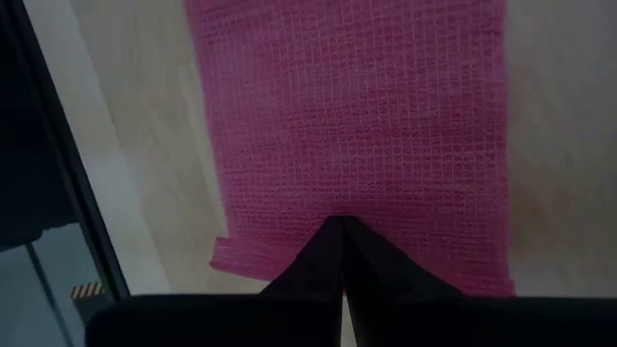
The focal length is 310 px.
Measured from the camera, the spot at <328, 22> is 0.093 meters away.
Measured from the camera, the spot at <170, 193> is 0.134 meters away.
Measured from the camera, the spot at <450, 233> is 0.094 meters away.
